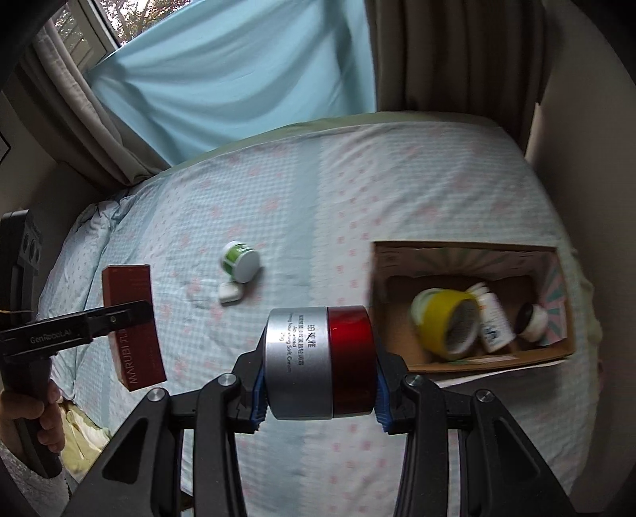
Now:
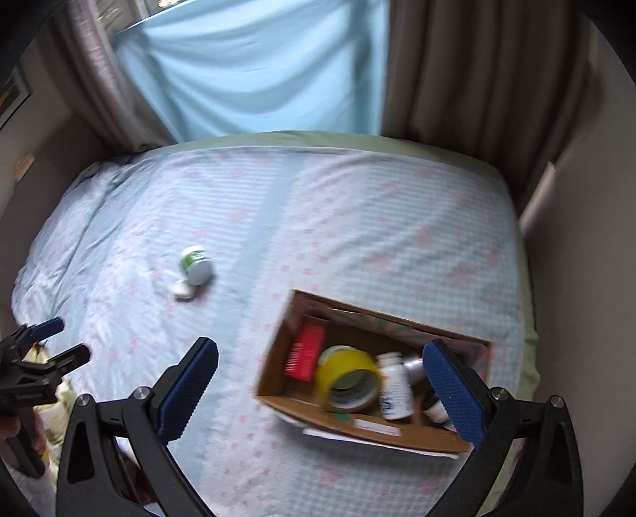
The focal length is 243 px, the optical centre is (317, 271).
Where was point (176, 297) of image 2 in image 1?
[222, 302]
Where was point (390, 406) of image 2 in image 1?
[496, 334]
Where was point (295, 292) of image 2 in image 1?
[375, 245]
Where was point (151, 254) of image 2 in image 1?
[180, 269]
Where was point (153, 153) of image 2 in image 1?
[152, 179]
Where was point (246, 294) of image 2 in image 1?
[307, 276]
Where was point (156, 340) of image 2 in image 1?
[208, 356]
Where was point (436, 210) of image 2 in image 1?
[459, 160]
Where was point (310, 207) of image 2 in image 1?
[344, 181]
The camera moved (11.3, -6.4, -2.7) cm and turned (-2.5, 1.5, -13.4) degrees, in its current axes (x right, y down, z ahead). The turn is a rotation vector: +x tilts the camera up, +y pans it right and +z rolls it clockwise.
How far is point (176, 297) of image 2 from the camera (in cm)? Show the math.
Match in image 1: (222, 302)
Lens distortion: too large to triangulate
Depth ≈ 49.2 cm
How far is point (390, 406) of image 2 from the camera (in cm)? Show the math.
Match in image 1: (496, 334)
Lens distortion: too large to triangulate
Depth ≈ 31.2 cm
